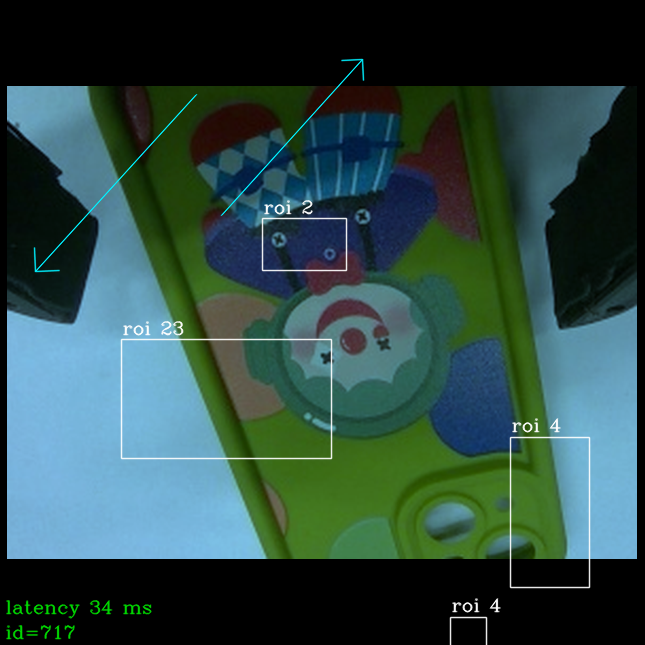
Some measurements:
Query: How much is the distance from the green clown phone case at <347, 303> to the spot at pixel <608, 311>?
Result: 5.1 centimetres
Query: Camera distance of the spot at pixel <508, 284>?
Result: 9.6 centimetres
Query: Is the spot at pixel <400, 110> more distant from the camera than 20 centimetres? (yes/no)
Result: no
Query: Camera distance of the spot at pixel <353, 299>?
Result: 10.0 centimetres
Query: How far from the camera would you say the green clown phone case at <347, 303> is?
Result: 10.1 centimetres
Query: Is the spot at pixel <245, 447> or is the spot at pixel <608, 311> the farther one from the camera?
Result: the spot at pixel <245, 447>
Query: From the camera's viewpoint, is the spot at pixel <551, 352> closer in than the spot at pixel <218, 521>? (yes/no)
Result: yes
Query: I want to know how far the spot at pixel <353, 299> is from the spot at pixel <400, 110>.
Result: 3.9 centimetres
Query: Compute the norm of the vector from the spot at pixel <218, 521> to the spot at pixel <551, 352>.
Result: 10.1 centimetres
